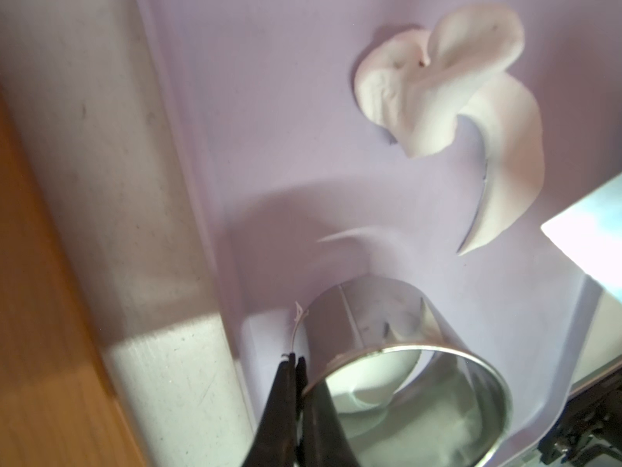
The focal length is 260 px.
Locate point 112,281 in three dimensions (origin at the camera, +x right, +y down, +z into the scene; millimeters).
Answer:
(-71, 16, 89)

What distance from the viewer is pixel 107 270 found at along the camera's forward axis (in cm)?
8.7

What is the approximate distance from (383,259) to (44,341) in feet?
0.444

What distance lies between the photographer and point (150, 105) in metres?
0.076

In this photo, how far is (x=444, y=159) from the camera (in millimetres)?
123

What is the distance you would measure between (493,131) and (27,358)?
0.666 feet

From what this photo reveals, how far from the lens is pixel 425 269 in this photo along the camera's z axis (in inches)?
5.58

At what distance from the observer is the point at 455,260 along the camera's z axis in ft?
0.487

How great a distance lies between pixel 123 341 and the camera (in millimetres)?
97

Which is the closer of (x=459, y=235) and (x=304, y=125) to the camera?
(x=304, y=125)

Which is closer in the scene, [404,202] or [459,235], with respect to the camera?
[404,202]

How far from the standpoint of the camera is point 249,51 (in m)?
0.081

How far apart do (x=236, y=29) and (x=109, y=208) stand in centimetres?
6.7

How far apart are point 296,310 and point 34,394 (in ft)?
0.328

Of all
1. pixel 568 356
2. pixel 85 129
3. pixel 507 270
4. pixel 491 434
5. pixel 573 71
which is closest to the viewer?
pixel 85 129

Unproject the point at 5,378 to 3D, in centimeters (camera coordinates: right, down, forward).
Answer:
(-10.4, 4.6, 8.3)

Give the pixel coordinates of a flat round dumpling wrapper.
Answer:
(371, 383)

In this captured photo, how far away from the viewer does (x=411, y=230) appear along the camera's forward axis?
130 millimetres

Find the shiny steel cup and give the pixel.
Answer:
(407, 320)
